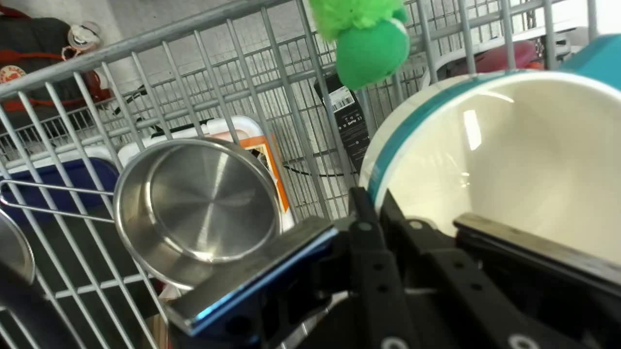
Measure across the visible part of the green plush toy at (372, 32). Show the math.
True size: about 3.6 cm
Opposite edges: (336, 43), (404, 23)
Size in pixels = sqrt((404 - 336)^2 + (43 - 23)^2) = 71 px
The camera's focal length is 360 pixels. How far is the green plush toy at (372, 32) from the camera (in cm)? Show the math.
Distance from the camera = focal length * true size / size in pixels = 360 * 3.6 / 71 = 18.3 cm
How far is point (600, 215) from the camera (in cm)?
17.9
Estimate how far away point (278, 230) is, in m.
0.222
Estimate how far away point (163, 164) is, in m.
0.233
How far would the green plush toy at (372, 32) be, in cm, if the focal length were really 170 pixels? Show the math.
Distance from the camera = focal length * true size / size in pixels = 170 * 3.6 / 71 = 8.6 cm
